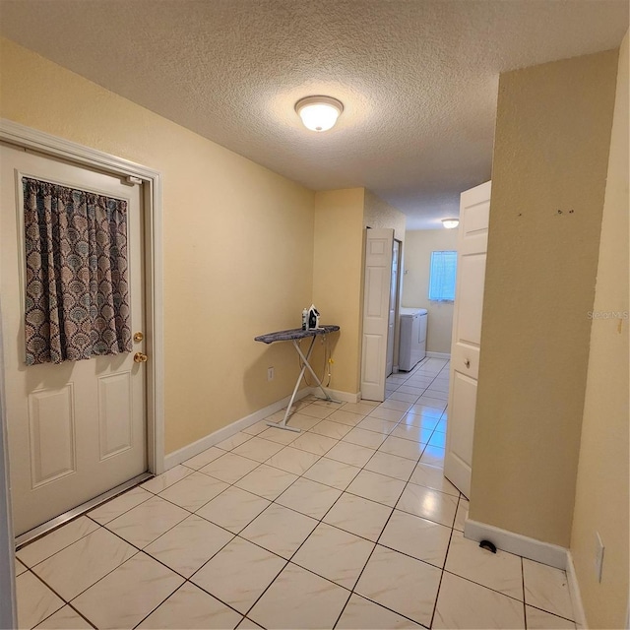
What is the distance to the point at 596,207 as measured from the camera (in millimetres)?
1504

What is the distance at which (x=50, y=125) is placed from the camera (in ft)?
5.65

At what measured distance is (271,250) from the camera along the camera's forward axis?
10.9 feet

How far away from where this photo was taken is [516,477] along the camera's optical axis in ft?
5.66

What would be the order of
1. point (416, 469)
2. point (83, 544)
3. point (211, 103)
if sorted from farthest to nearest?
1. point (416, 469)
2. point (211, 103)
3. point (83, 544)

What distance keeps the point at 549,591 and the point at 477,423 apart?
74cm

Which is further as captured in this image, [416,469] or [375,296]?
[375,296]

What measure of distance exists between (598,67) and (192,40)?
72.3 inches

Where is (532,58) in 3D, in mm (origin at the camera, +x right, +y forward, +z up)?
(1014, 1575, 1198)

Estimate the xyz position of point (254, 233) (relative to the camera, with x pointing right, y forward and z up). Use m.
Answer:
(-0.56, 3.11, 0.75)

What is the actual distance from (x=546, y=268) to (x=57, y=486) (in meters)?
2.84

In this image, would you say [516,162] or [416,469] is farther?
[416,469]

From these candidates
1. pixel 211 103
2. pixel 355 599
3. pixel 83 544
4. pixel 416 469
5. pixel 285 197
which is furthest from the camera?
pixel 285 197

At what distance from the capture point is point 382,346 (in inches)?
156

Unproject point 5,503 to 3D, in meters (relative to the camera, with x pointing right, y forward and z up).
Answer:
(-0.74, 0.80, -0.45)

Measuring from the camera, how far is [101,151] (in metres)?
1.93

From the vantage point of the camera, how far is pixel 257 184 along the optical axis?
10.2ft

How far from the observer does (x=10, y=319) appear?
168cm

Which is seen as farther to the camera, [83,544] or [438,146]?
[438,146]

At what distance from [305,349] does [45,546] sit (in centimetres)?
273

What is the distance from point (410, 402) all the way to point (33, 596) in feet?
11.4

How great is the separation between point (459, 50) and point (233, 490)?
2740 mm

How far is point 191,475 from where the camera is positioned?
2379 millimetres
